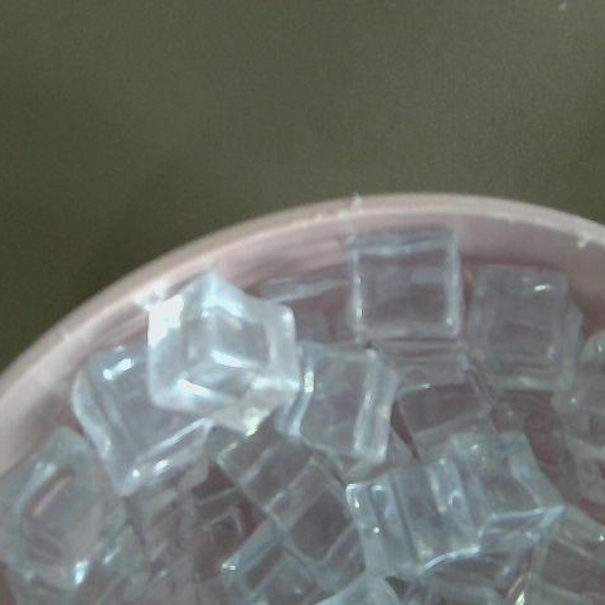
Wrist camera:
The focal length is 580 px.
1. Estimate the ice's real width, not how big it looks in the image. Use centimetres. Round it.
3
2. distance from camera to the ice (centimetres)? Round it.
12
